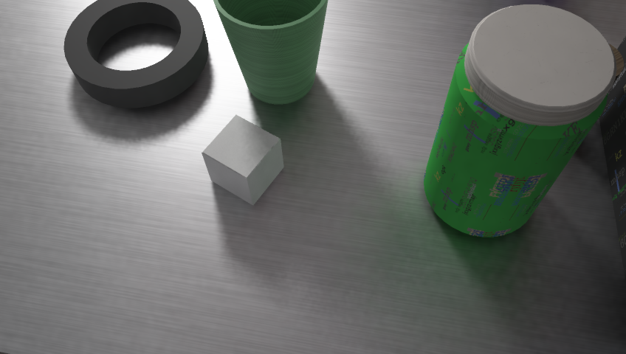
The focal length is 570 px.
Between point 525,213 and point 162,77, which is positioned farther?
point 162,77

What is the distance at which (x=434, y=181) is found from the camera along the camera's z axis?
1.228 feet

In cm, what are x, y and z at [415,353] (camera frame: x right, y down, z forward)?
(6.4, 10.9, 35.0)

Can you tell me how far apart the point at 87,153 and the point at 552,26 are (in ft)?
1.088

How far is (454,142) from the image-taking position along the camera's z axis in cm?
32.5

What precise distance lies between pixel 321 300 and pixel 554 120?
181 millimetres

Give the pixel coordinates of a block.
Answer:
(243, 159)

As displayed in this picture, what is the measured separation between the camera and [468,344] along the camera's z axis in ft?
1.156

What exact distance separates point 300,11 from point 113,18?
16.6cm

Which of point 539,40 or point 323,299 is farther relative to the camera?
point 323,299

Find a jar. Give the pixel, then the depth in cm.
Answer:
(515, 116), 27.8 cm

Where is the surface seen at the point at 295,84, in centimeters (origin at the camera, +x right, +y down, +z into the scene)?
(-1.3, -7.1, 43.1)

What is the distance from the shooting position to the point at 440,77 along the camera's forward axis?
462mm

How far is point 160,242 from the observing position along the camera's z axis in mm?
392

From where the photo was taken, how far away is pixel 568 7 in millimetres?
500

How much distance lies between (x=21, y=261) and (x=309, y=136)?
222mm

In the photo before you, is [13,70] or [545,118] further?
[13,70]

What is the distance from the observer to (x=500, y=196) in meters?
0.335

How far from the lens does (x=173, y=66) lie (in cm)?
44.2
